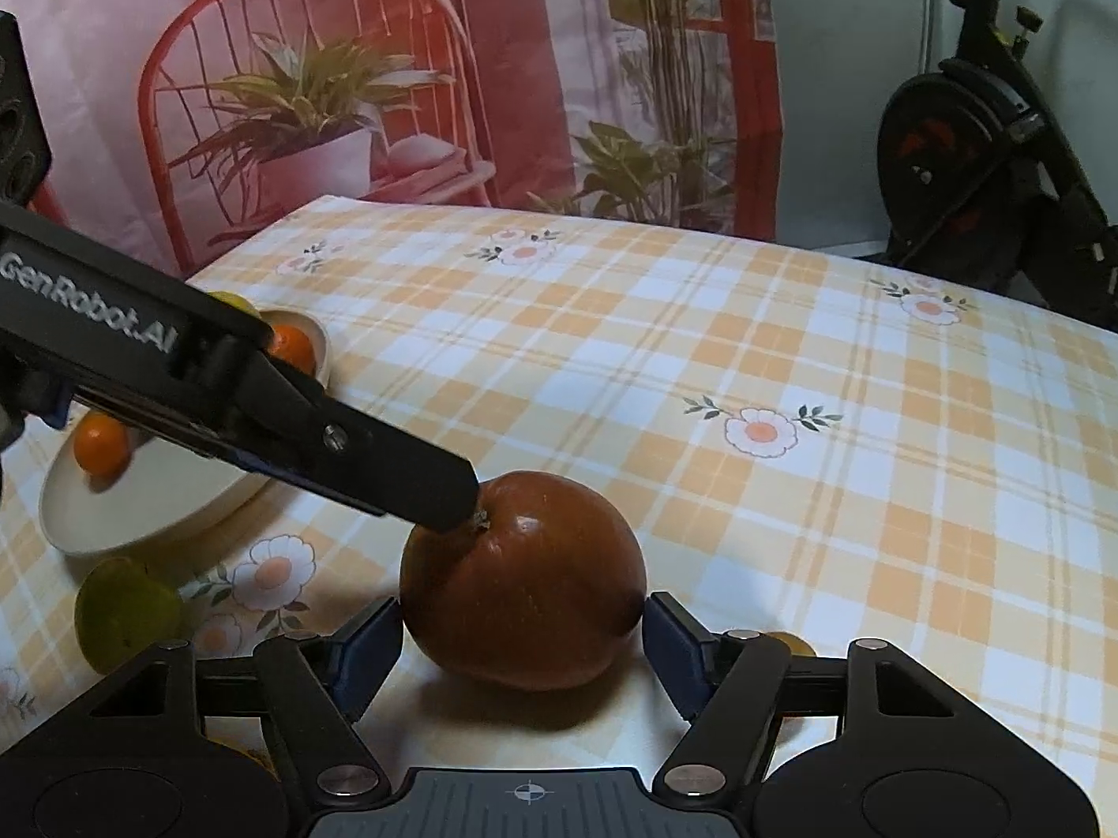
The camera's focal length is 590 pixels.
distance from the beige plate @ column 174, row 492 to the green fruit @ column 125, row 610: 0.11 m
the large red apple @ column 530, row 596 grip opening: 0.06 m
depth of the beige plate @ column 174, row 492: 0.27 m
the large red apple @ column 530, row 596 range from camera: 0.12 m
the orange plaid cloth @ column 832, row 454 camera depth: 0.22 m
the green fruit @ column 125, row 610 depth value: 0.18 m
